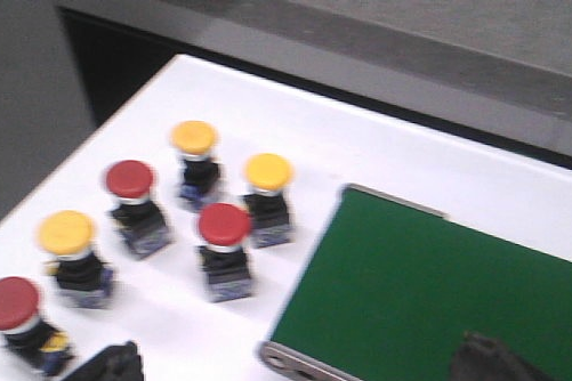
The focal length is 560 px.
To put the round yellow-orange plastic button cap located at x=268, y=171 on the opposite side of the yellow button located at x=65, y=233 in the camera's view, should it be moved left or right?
left

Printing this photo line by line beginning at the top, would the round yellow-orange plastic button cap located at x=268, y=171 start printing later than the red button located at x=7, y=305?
no

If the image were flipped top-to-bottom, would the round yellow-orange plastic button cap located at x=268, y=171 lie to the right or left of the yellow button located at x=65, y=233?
right

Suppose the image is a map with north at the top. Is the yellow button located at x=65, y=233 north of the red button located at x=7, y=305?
yes

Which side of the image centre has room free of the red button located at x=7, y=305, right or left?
right

